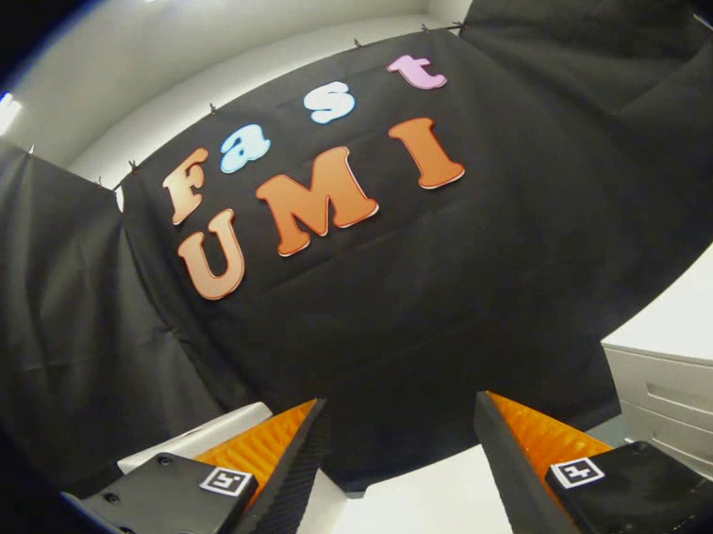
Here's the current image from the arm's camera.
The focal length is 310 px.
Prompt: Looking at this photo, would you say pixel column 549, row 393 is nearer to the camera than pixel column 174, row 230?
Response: yes

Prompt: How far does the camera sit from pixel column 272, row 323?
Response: The range from the camera to pixel column 272, row 323 is 1.086 m.

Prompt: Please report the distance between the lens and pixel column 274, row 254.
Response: In camera coordinates, pixel column 274, row 254 has a depth of 1.105 m.

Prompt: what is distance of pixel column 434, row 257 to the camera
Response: The camera is separated from pixel column 434, row 257 by 1.009 m.

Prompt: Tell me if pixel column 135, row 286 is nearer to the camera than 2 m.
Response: yes

